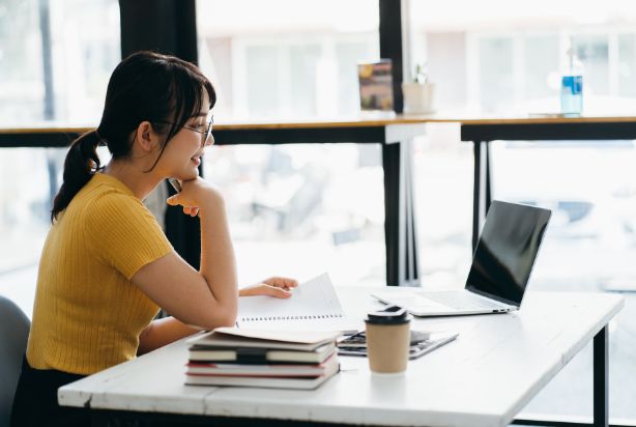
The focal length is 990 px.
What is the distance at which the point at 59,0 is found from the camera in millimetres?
4242

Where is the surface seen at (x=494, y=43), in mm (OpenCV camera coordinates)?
(653, -630, 3652)

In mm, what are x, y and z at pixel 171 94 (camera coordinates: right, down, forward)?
(-291, -236, 1963)

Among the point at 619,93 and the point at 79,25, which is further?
the point at 79,25

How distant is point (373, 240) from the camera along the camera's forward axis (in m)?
3.86

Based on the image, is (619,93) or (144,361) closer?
(144,361)

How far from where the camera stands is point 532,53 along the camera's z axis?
11.8 feet

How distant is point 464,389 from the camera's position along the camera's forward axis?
1.52 meters

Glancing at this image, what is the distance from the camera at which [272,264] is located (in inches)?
158

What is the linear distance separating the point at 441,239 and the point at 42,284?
6.83 feet

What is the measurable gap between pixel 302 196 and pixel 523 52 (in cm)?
102

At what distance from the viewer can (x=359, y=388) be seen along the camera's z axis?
1.54 m

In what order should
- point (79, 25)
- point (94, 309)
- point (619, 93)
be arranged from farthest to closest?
point (79, 25) > point (619, 93) > point (94, 309)

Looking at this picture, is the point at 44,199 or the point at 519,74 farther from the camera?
the point at 44,199

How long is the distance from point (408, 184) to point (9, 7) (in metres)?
1.95

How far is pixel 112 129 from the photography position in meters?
1.97

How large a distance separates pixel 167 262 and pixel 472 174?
1.92 m

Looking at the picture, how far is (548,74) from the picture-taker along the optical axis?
3605mm

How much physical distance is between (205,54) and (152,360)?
8.26ft

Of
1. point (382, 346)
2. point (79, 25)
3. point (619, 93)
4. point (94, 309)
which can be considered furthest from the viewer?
point (79, 25)

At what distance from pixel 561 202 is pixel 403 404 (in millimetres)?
2267

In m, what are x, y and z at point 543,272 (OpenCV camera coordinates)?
(0.82, 0.21, 3.59)

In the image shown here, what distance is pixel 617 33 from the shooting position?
349cm
